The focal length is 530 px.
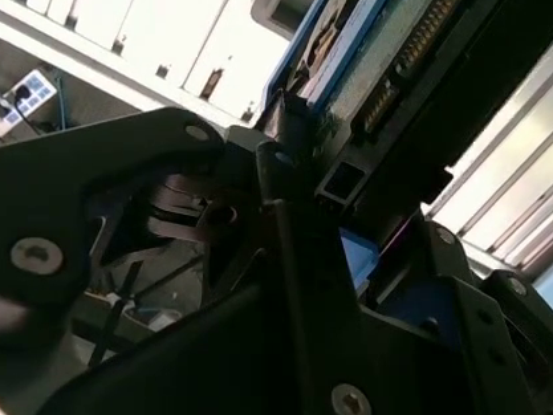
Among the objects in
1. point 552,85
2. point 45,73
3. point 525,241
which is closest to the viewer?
point 552,85

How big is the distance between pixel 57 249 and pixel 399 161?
6.8 centimetres

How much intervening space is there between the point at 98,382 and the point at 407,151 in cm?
7.3

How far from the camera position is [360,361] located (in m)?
0.073

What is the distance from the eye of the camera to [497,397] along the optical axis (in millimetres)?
78

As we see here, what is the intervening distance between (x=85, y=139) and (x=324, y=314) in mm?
51

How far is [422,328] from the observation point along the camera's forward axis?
104 millimetres

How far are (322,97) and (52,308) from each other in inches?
3.69

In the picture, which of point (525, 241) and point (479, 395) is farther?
point (525, 241)

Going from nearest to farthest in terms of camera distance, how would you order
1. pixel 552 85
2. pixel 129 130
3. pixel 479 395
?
pixel 479 395
pixel 129 130
pixel 552 85

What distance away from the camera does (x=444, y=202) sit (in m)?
0.495

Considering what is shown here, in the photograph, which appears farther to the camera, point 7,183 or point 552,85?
point 552,85

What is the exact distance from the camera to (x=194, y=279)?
65.34 inches

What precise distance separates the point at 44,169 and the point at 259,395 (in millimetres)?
48

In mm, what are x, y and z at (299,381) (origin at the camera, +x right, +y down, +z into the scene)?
(3, 22, 67)

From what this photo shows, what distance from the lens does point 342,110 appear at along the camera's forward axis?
4.79 inches

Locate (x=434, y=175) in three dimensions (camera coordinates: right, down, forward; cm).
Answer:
(3.4, -0.7, 11.1)

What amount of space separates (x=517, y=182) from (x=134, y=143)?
456mm

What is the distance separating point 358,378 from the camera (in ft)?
0.230

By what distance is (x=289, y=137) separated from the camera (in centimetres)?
13.1

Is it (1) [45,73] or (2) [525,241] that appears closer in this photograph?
(2) [525,241]

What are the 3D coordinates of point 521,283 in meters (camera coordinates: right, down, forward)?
(0.057, 0.018, 0.120)

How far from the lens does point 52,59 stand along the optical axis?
1.440ft
